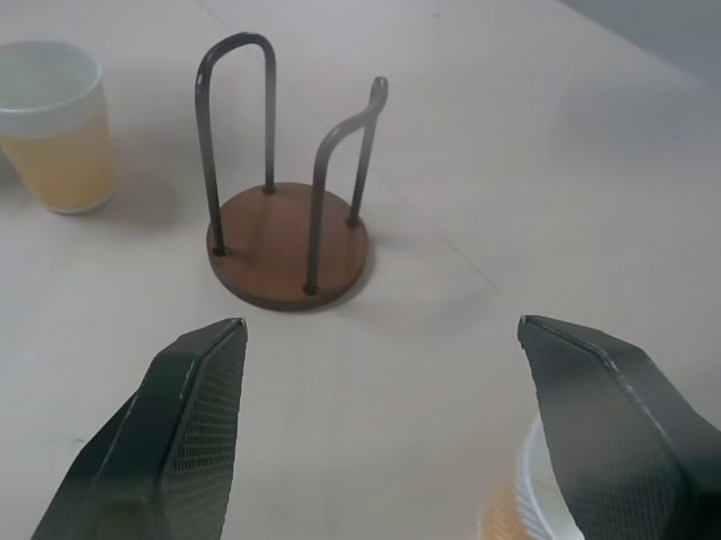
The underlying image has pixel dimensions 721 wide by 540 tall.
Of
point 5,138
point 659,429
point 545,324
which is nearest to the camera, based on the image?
point 659,429

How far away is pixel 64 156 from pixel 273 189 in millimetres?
131

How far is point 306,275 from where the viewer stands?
0.324m

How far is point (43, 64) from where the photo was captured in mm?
311

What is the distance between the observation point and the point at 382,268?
1.135 ft

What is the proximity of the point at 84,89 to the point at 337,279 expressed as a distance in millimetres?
197

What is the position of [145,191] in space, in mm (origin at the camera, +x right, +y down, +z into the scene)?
(-149, -55, 356)

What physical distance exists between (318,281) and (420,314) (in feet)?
0.219

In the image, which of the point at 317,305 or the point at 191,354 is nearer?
the point at 191,354

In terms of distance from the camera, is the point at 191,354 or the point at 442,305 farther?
the point at 442,305

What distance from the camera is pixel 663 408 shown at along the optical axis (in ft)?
0.221

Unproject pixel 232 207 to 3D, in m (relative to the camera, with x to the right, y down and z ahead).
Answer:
(-0.086, -0.042, 0.349)

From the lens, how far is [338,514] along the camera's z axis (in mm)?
245

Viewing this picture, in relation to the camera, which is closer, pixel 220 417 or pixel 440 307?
pixel 220 417

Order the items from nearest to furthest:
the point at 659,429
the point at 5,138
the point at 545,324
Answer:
the point at 659,429 < the point at 545,324 < the point at 5,138

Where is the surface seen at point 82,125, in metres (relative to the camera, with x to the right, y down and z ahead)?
(-0.163, -0.085, 0.299)

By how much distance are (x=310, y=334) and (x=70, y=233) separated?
17.1 centimetres

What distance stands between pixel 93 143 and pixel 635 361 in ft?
1.064

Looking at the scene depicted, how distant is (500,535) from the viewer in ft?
0.744

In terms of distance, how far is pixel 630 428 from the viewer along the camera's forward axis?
69 millimetres

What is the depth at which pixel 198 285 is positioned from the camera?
1.037 ft

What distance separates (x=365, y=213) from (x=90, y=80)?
7.64 inches

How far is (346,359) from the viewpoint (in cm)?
30.0
